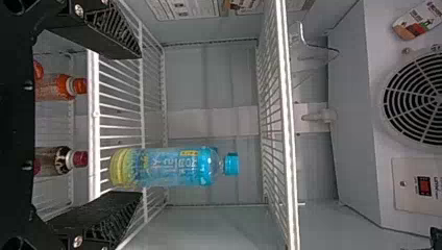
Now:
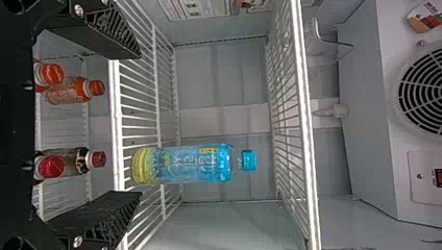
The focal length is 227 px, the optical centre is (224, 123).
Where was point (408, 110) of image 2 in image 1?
[392, 117]
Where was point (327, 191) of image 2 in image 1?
[314, 196]
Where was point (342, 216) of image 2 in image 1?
[326, 222]
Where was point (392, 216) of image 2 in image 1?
[376, 223]
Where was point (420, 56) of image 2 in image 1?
[405, 64]
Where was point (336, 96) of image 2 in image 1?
[324, 100]
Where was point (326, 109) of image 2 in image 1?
[315, 114]
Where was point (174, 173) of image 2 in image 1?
[153, 176]
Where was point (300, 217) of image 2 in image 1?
[282, 223]
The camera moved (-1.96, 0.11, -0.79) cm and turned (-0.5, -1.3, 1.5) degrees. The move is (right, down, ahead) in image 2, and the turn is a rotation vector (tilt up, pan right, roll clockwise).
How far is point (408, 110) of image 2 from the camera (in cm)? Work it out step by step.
In image 1: (392, 117)
Lens distortion: small
Corrected for the turn = (392, 117) rotated by (0.5, 1.3, -1.5) degrees = (400, 110)
Shift in x = 400 - 408 = -8 px, too small to triangulate
Depth by eye ≈ 41.3 cm
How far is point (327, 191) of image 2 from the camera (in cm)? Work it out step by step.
In image 1: (314, 196)
Lens distortion: small
Corrected for the turn = (314, 196) rotated by (0.5, 1.3, -1.5) degrees = (322, 192)
Shift in x = 322 - 327 = -5 px, too small to triangulate
Depth by eye ≈ 65.1 cm
